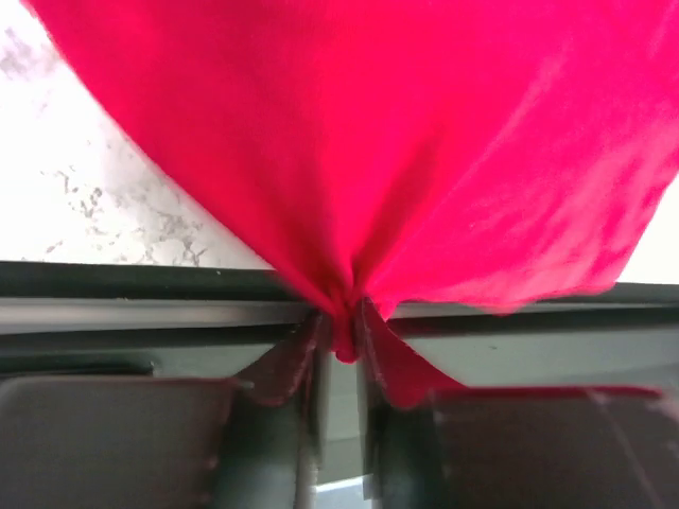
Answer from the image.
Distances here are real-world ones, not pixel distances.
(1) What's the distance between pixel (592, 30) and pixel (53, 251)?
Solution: Approximately 148 mm.
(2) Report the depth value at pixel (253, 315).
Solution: Approximately 140 mm.
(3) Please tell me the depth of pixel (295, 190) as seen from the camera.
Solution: Approximately 107 mm.
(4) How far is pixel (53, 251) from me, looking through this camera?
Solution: Approximately 100 mm.
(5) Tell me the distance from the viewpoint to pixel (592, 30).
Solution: Approximately 108 mm.
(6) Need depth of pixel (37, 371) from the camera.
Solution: Approximately 119 mm.
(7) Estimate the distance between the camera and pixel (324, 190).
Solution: Approximately 108 mm.
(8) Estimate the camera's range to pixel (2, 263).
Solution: Approximately 99 mm.
